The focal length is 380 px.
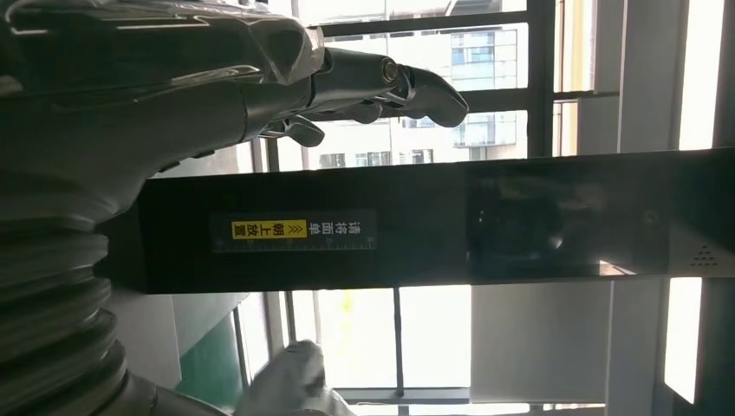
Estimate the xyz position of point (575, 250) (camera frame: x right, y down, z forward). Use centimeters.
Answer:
(24.2, 4.5, 43.2)

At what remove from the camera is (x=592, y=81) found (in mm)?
2510

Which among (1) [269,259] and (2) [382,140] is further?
(2) [382,140]

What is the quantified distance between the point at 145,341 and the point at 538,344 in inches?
106.22

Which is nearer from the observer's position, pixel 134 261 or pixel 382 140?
pixel 134 261

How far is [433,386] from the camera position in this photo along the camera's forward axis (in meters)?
2.940

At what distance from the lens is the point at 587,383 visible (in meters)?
2.593

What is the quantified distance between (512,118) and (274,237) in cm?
254.5

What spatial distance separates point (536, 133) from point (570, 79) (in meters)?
0.414

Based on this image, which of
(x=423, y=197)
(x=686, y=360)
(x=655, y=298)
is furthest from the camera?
(x=655, y=298)

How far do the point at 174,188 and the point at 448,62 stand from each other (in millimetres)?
2539

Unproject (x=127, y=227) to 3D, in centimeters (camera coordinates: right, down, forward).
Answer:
(-28.9, 2.0, 45.0)

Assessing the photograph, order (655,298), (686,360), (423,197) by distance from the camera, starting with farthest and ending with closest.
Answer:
(655,298), (686,360), (423,197)

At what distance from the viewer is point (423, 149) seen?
2.729m

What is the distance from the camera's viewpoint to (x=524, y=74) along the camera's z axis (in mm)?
2584

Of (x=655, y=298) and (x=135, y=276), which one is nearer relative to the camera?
(x=135, y=276)

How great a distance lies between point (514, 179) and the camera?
428 mm

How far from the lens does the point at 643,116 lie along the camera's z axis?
239.1 cm

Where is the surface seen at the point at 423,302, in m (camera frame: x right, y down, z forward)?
(0.428, 0.695, 2.851)

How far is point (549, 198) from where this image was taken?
1.401 ft

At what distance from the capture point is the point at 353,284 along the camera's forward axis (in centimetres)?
46.5

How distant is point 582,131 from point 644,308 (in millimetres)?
1233

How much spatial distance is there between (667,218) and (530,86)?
246.9 cm
